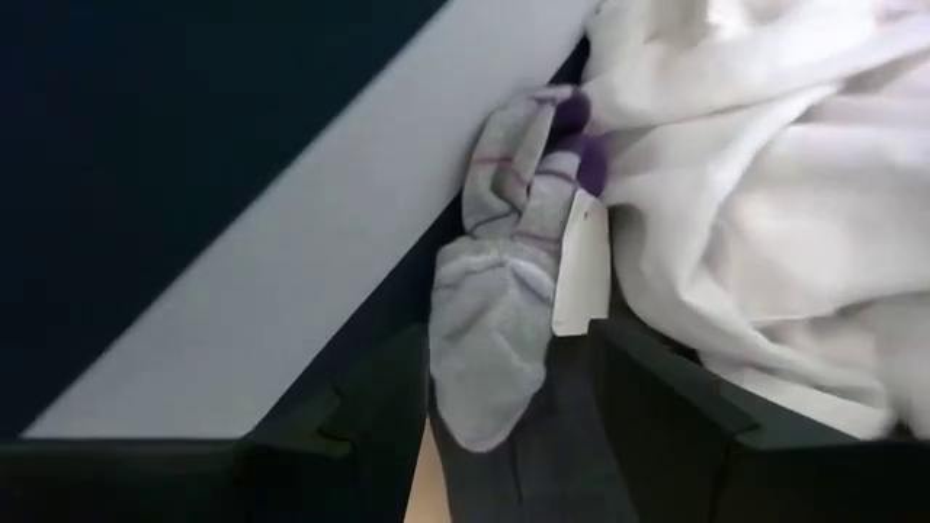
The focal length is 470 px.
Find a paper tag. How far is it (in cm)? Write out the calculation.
Position in the image: (583, 284)
Edges: (578, 335), (592, 196)
Size in pixels = √((592 − 578)² + (335 − 196)²) = 140 px
Real size ≈ 4.9 cm
Distance from the camera = focal length × real size / size in pixels = 470 × 4.9 / 140 = 16.4 cm
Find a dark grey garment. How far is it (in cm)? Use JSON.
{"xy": [544, 480], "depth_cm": 16.9}
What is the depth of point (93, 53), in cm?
7.0
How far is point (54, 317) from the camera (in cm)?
8.6
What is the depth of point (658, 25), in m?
0.180
